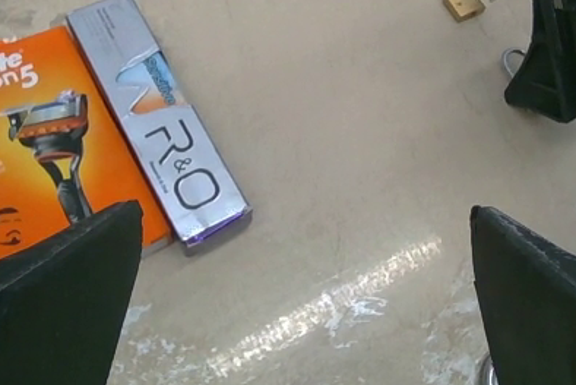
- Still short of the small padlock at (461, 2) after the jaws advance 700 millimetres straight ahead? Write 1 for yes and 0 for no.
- 0
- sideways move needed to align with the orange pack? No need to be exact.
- 184 millimetres to the left
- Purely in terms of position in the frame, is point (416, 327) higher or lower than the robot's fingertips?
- lower
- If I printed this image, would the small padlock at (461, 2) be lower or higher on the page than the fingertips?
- higher
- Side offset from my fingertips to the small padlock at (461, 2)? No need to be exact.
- 123 millimetres to the right
